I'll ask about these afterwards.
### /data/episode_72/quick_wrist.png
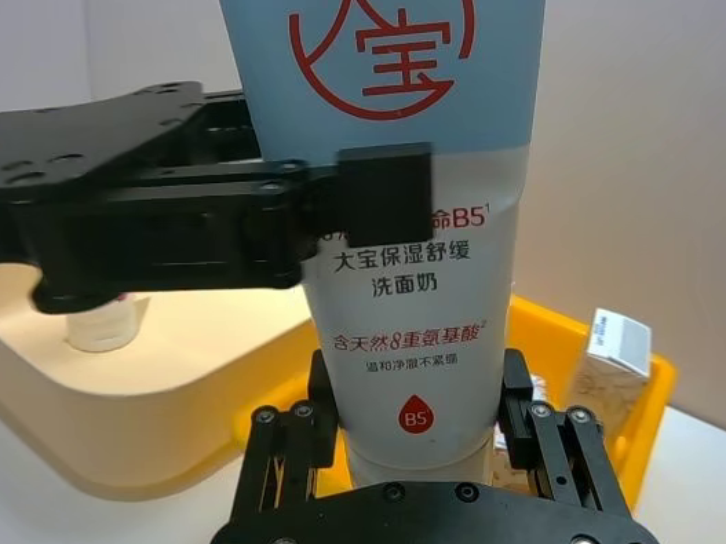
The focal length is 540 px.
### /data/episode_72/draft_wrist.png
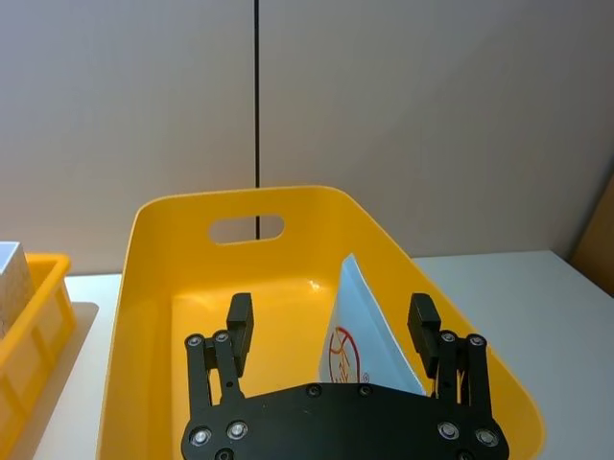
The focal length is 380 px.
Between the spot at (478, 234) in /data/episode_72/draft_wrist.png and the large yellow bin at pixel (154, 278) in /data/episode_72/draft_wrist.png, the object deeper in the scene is the spot at (478, 234) in /data/episode_72/draft_wrist.png.
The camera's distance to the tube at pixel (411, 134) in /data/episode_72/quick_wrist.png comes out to 0.120 meters.
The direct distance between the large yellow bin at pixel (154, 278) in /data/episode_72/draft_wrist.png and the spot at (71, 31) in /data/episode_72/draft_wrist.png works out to 0.220 meters.
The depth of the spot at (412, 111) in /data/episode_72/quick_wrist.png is 0.117 meters.
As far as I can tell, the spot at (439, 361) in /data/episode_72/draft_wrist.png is 0.139 meters from the camera.
